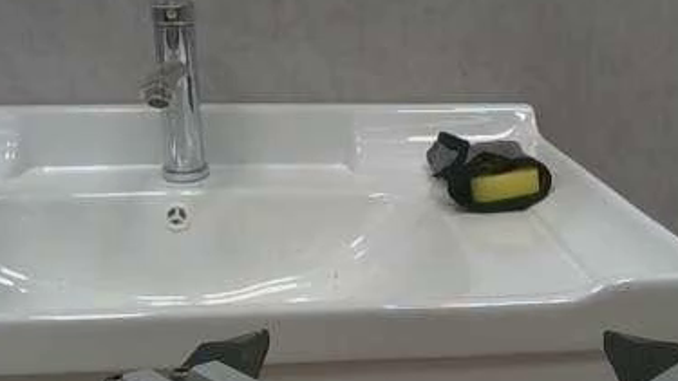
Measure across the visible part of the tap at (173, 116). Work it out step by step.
Actual size: about 19.4 cm
Edge pixels: (163, 0), (180, 184)
Size in pixels = sqrt((180 - 163)^2 + (184 - 0)^2) = 185 px
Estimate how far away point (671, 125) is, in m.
0.903
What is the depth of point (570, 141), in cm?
89.4
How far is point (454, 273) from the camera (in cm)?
57.0
